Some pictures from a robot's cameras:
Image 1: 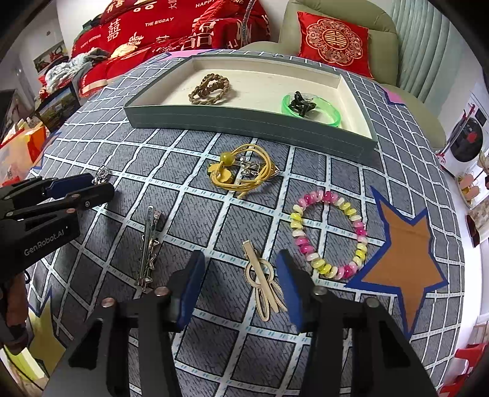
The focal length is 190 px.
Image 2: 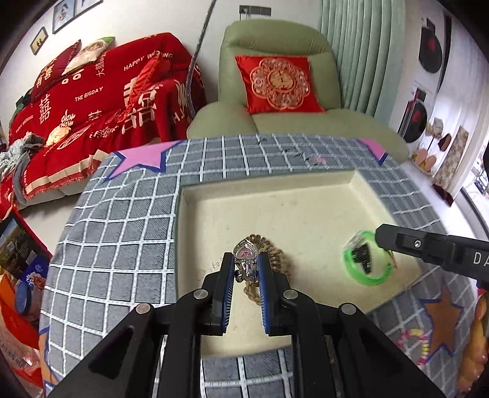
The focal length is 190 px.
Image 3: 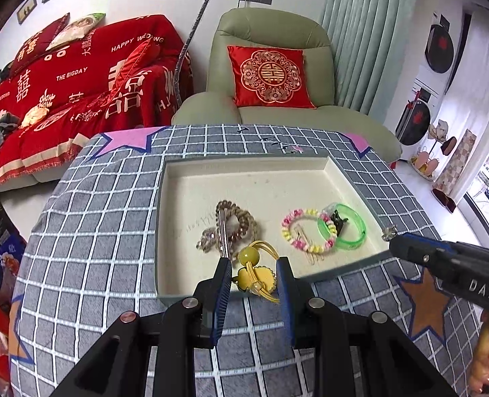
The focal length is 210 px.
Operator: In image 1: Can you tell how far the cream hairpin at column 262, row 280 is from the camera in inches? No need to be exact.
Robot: Maybe 5 inches.
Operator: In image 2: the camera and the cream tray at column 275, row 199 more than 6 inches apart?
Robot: Yes.
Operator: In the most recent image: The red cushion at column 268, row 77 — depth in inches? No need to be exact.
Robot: Somewhere near 35 inches.
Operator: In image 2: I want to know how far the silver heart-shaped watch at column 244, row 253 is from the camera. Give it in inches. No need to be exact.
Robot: About 5 inches.
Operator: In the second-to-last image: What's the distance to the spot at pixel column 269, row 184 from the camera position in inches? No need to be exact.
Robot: It's about 11 inches away.
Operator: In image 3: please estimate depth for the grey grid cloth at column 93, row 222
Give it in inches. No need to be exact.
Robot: Roughly 10 inches.
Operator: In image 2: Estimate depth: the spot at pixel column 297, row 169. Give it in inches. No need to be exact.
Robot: 13 inches, roughly.
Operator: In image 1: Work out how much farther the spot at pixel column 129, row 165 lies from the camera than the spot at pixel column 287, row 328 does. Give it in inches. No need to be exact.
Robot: Just about 3 inches.
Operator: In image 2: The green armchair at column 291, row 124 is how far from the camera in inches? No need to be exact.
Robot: About 28 inches.
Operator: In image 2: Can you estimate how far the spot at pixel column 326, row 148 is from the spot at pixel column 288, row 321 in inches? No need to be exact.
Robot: Around 16 inches.
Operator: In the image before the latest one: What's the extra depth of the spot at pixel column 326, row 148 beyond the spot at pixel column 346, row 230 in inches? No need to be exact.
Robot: About 6 inches.
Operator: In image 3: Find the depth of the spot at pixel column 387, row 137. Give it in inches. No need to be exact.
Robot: 29 inches from the camera.
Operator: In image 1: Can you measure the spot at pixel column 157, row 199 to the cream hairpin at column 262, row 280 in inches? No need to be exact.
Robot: Around 4 inches, point to point.
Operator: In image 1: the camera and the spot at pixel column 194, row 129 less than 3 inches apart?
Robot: No.
